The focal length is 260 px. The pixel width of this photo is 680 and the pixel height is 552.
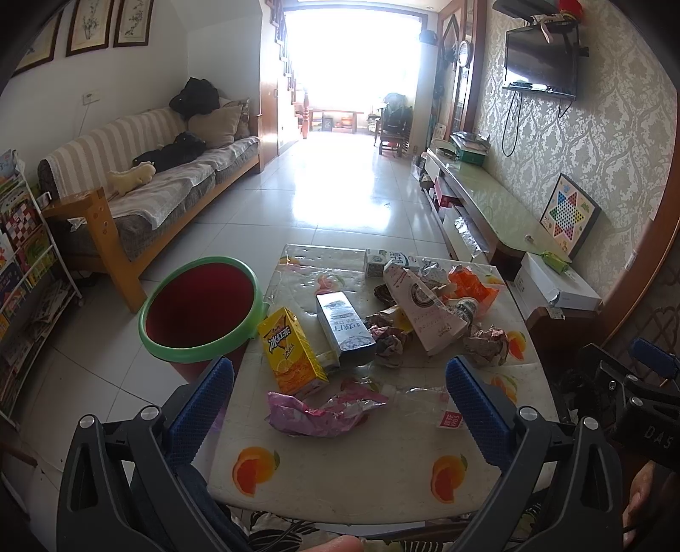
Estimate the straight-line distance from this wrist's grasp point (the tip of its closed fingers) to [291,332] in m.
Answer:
0.233

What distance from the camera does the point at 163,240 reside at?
3.568 ft

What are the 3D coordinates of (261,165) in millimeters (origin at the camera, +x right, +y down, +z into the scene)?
(-773, -1170, 2270)

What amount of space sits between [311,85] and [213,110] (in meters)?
2.801

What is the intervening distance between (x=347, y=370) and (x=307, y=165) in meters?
2.575

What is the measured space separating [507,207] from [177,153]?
2.021 m

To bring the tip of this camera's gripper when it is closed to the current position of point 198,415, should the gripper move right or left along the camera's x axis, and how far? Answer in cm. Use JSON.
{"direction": "left", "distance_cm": 5.0}

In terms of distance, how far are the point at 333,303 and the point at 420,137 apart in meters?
3.293

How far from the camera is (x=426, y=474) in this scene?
25.5 centimetres

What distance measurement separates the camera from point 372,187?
212.4 centimetres

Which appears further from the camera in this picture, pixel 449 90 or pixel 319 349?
pixel 449 90

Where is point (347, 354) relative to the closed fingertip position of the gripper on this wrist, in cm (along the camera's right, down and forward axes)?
(0.9, 5.1, 18.8)

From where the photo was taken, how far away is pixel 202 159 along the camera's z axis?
1455 millimetres

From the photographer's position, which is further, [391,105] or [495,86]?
[391,105]

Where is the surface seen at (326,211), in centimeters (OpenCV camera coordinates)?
(-9.5, -50.8, 172.3)

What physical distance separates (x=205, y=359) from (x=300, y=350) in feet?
0.482

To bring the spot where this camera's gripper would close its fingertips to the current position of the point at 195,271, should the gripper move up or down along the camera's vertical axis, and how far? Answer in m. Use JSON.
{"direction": "up", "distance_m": 0.064}

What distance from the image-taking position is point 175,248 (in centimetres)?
132.3

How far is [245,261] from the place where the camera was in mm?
1262

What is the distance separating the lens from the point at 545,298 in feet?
2.093

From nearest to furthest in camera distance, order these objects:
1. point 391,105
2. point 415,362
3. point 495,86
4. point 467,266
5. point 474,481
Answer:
point 474,481
point 415,362
point 467,266
point 495,86
point 391,105

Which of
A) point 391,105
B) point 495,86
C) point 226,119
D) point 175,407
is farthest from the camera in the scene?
point 391,105

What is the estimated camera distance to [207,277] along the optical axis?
0.504 meters

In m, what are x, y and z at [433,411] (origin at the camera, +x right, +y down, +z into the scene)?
(0.133, 0.179, 0.326)

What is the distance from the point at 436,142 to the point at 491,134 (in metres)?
0.479

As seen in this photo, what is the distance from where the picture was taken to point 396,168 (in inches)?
104.47
